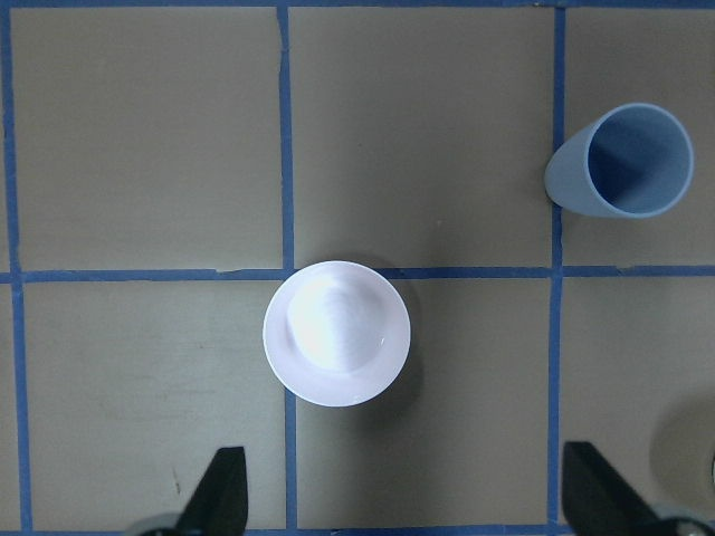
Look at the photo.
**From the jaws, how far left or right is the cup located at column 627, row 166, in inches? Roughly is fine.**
right 8 inches

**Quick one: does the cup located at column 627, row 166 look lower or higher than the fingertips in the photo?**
higher

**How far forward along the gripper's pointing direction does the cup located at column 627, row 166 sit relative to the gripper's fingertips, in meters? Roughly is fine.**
0.28 meters

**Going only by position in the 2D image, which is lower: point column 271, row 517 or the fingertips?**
point column 271, row 517

